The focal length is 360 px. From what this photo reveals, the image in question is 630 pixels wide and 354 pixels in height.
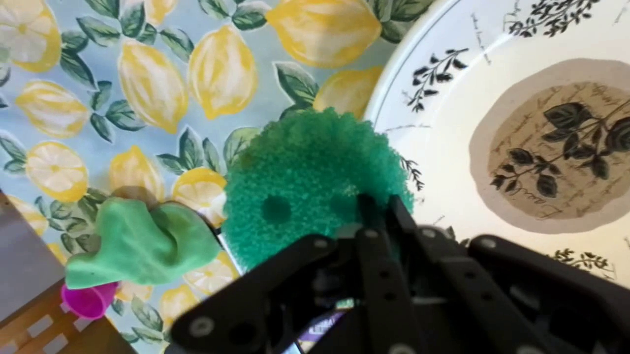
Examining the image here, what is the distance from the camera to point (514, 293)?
11.3 centimetres

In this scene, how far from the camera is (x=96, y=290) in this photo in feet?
1.443

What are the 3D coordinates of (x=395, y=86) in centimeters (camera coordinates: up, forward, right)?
(6.6, 25.9, 5.7)

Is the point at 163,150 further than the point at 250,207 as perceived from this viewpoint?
Yes

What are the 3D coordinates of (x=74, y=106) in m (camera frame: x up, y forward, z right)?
(0.075, 0.381, -0.255)

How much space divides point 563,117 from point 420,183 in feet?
0.407

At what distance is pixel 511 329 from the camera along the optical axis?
75mm

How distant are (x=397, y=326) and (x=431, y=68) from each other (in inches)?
9.44

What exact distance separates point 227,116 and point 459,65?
0.214 meters

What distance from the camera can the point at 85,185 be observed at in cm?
41.8

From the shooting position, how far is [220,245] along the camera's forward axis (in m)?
0.412

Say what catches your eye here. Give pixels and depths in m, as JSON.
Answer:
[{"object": "pink cup", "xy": [88, 300], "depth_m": 0.455}, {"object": "green sponge", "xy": [315, 162], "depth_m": 0.168}, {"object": "crumpled green cloth", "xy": [143, 241], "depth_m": 0.395}]

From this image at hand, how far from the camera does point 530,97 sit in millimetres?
290

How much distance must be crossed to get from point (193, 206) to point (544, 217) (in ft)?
1.148

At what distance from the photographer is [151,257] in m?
0.398

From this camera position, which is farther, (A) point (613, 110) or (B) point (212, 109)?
(B) point (212, 109)

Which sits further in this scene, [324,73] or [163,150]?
[163,150]

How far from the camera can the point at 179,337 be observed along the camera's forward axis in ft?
0.263
